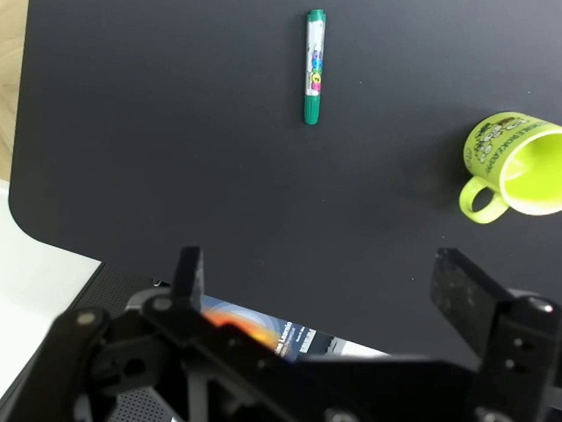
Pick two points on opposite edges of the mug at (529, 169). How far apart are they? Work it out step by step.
True span ≈ 9.9 cm
Edges: (529, 116), (529, 214)
Span in the image = 214 − 116 = 98 px
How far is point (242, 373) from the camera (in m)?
0.083
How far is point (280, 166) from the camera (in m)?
0.532
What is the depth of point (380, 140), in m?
0.508
